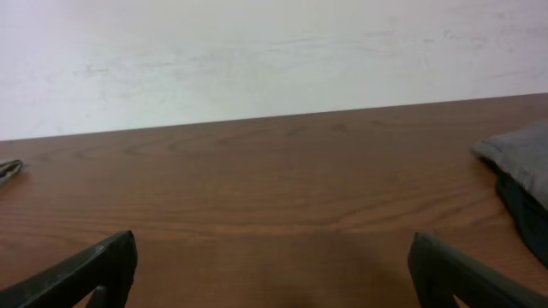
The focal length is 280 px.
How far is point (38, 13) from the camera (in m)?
0.53
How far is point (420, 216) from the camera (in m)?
0.32
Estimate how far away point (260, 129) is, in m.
0.57
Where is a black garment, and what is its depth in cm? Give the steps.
Location: (523, 213)
Opposite edges: (512, 216), (538, 202)
Span in pixels = √((538 - 512)² + (216 - 202)²) = 30 px
True span ≈ 3.0 cm
Depth = focal length × true span / span in pixels = 280 × 3.0 / 30 = 28.0 cm
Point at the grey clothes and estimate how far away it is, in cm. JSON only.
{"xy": [522, 154], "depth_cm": 34.1}
